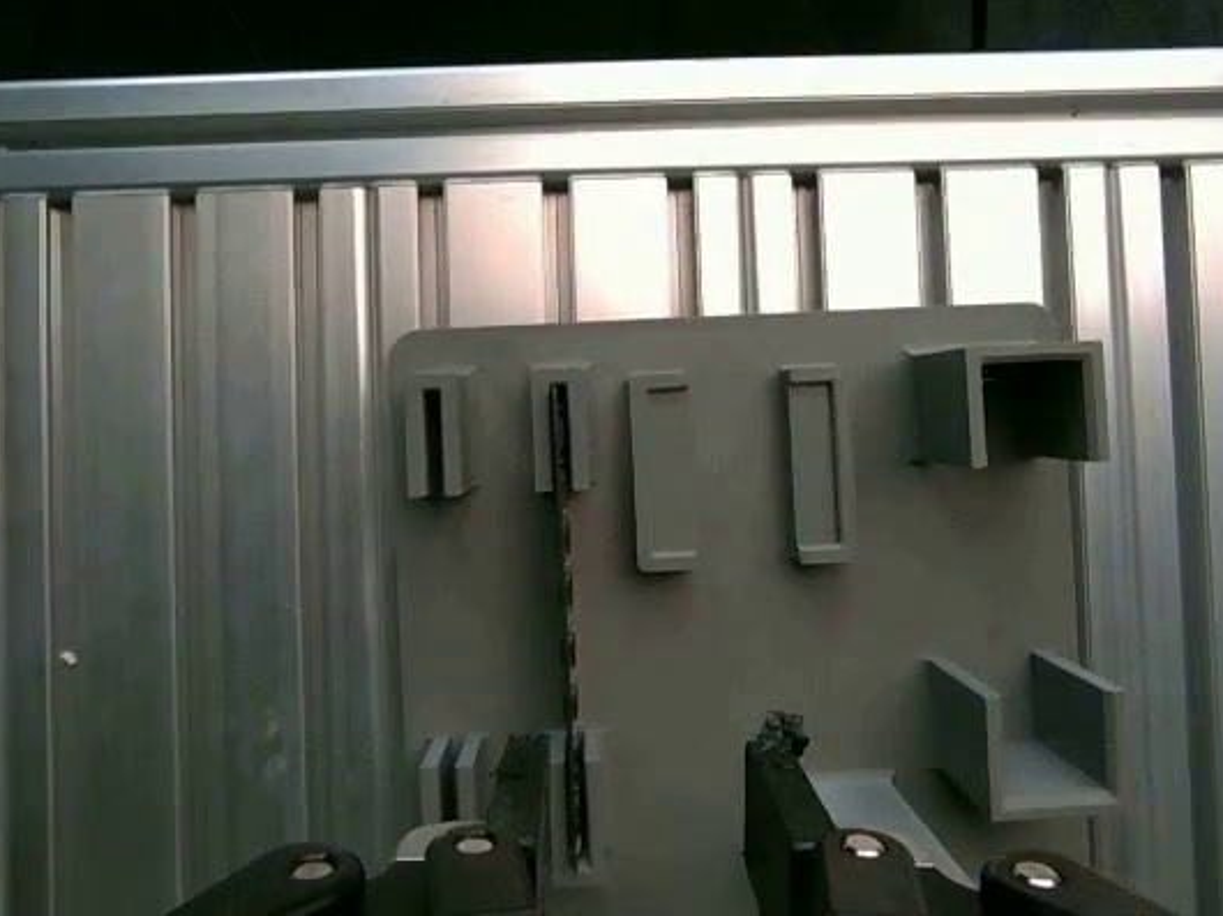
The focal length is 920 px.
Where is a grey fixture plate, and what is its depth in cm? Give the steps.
Pixel: (954, 568)
Edges: (402, 631), (1073, 600)
Apparent size = √((1073 - 402)² + (631 - 600)²) = 672 px
Real size ≈ 20.7 cm
Distance = focal length · real size / apparent size = 920 · 20.7 / 672 = 28.3 cm
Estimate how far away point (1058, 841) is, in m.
0.278
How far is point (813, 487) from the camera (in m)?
0.272
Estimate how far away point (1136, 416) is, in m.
0.288
